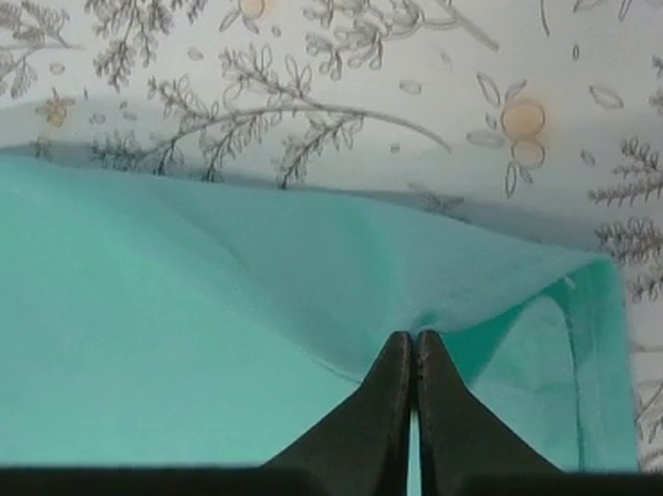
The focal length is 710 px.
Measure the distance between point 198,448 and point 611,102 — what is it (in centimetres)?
21.0

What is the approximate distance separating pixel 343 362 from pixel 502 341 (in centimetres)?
5.3

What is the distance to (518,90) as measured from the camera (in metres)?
0.20

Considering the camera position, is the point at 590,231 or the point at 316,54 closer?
the point at 590,231

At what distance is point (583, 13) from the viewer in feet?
0.60

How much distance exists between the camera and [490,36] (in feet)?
0.65

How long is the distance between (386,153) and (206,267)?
2.81 inches

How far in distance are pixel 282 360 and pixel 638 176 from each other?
14.1 cm

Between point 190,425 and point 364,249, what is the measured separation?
4.71 inches

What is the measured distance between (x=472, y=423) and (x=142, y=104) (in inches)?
7.89

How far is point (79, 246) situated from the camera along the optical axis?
0.934 feet

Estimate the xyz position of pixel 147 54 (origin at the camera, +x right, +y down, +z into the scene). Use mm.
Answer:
(-62, -66, 250)

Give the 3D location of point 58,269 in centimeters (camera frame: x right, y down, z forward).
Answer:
(-10.8, 0.9, 29.6)

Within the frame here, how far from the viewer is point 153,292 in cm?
27.8

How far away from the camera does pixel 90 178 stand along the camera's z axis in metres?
0.26

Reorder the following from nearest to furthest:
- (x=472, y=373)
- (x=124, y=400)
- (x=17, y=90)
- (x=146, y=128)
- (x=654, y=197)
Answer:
(x=654, y=197)
(x=472, y=373)
(x=146, y=128)
(x=17, y=90)
(x=124, y=400)

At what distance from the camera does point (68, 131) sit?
10.87 inches

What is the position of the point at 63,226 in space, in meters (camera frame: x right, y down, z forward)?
(-0.101, -0.008, 0.282)

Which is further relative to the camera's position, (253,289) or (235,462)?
(235,462)

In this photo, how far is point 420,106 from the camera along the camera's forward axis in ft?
0.69

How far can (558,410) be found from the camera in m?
0.22

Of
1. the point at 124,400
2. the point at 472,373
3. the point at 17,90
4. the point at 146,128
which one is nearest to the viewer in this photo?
the point at 472,373
